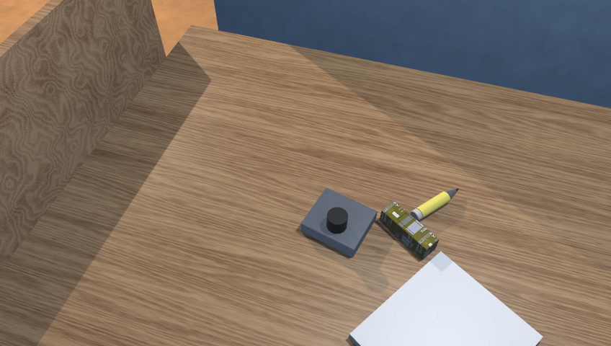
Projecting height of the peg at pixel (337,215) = 0.9 inches
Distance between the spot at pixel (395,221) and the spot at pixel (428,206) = 2.5 inches
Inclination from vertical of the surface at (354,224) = 90°
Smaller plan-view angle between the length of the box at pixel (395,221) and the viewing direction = 40°
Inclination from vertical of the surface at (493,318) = 90°
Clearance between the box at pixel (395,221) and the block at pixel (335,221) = 0.2 inches
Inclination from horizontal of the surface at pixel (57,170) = 90°
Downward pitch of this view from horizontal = 51°
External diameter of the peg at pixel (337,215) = 1.1 inches
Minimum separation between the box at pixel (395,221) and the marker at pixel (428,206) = 0.5 inches
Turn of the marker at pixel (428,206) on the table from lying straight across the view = 34°
